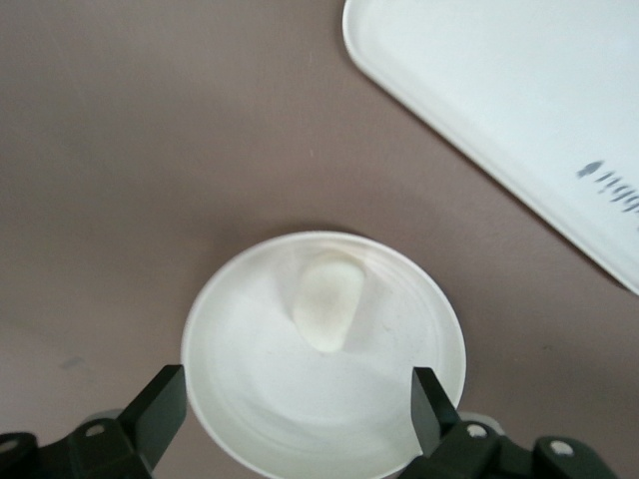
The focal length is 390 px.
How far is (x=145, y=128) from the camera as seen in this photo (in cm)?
26.1

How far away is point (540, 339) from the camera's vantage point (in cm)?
28.1

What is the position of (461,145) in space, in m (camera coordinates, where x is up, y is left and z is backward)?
(0.065, -0.091, -0.253)

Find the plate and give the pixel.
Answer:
(384, 405)

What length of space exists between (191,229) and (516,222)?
22.7cm

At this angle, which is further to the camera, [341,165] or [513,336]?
[513,336]

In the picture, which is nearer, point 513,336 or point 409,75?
point 409,75

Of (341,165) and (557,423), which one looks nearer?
(341,165)

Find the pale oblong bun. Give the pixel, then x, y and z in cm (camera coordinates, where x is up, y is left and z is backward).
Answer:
(328, 300), at (-3.5, -0.4, -23.6)

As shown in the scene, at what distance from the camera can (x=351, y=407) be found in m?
0.293

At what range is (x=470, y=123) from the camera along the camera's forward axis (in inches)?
9.81

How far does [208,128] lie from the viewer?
259mm

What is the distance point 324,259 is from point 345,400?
11.9cm

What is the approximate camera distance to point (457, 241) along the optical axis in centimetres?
26.9

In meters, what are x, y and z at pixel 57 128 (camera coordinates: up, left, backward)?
(0.079, 0.182, -0.263)

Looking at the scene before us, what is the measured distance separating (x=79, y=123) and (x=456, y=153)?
0.841 ft

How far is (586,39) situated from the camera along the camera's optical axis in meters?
0.237

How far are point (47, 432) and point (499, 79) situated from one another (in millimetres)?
432

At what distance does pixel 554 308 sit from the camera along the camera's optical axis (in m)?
0.276
